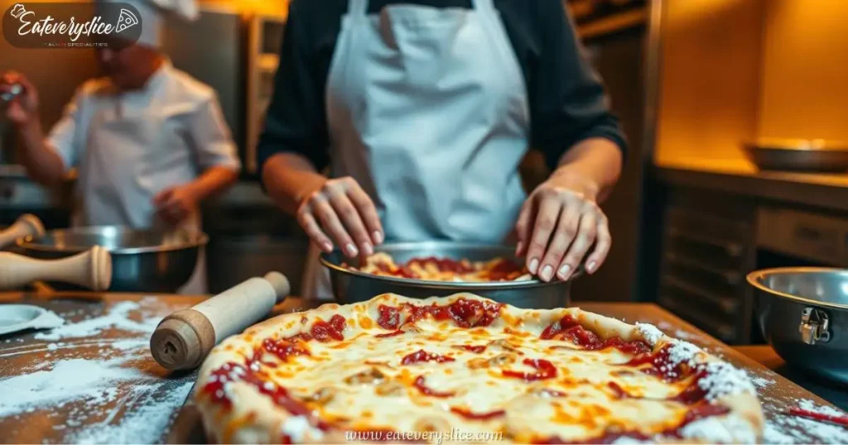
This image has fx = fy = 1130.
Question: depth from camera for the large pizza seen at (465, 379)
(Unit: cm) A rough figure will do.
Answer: About 79 centimeters.

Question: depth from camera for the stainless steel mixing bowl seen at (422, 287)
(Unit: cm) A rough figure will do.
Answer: About 95 centimeters.

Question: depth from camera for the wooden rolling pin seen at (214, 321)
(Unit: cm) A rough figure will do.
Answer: About 89 centimeters.

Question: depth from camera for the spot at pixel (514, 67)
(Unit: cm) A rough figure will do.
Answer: About 131 centimeters.

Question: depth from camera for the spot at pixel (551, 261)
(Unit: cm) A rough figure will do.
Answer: About 99 centimeters.

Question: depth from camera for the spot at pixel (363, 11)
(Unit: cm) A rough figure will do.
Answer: About 132 centimeters.

